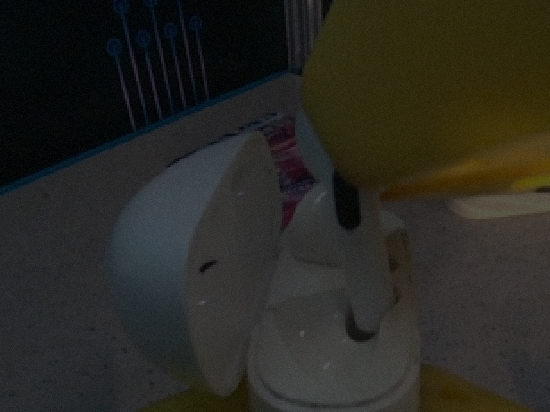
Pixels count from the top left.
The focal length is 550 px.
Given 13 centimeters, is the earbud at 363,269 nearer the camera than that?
yes
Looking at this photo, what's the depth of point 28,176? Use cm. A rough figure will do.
57 centimeters
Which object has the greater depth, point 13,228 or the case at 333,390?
point 13,228
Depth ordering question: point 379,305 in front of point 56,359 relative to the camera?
yes
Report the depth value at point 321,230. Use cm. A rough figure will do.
8 centimeters
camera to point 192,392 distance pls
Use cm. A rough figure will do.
8 centimeters
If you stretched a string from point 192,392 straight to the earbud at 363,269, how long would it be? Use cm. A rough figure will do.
3 centimeters
